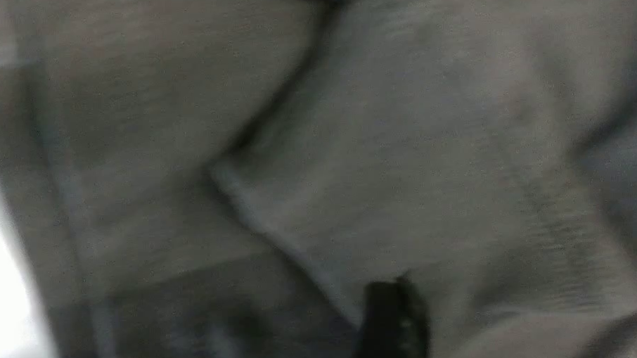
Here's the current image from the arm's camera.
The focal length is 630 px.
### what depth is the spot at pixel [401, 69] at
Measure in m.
Depth: 0.149 m.

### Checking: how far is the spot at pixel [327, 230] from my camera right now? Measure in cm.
Roughly 15.7 cm.

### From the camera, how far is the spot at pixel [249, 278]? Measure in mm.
155 mm or so.

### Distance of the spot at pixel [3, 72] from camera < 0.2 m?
yes

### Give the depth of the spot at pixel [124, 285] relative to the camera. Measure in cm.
14.8 cm, roughly.

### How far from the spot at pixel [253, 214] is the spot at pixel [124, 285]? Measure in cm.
approx 3.4 cm

